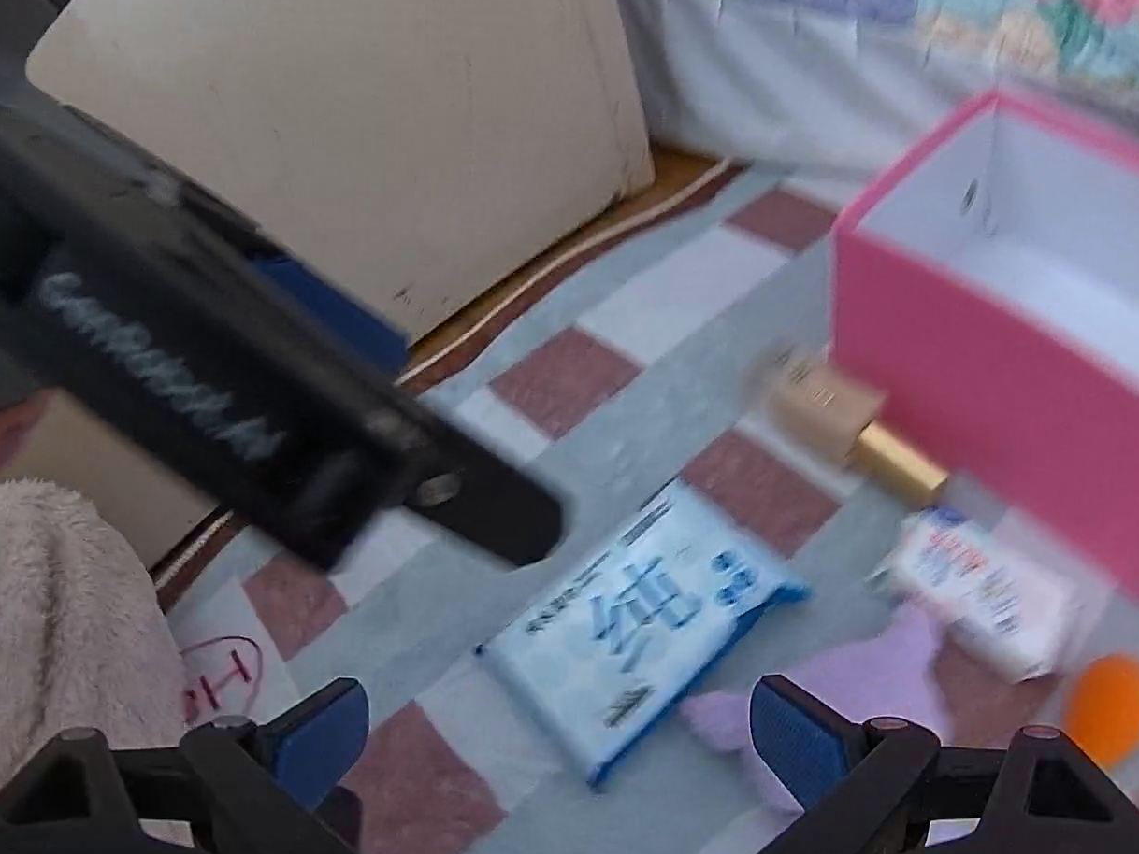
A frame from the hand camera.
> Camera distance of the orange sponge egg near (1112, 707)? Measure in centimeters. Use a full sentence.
From the lens, the orange sponge egg near (1112, 707) is about 19.8 centimeters away.
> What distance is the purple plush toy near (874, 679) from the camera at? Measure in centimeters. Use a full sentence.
The range from the camera to the purple plush toy near (874, 679) is 22.9 centimeters.
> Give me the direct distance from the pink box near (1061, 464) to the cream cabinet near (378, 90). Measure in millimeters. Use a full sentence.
The cream cabinet near (378, 90) lies at a distance from the pink box near (1061, 464) of about 388 millimeters.
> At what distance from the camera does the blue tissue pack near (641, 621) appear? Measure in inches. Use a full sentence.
The camera sees the blue tissue pack near (641, 621) at a depth of 11.0 inches.
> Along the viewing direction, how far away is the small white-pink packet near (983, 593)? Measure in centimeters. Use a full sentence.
The camera is separated from the small white-pink packet near (983, 593) by 24.6 centimeters.
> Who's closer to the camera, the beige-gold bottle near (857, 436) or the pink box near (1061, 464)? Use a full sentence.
Of the beige-gold bottle near (857, 436) and the pink box near (1061, 464), nearest the camera position is the pink box.
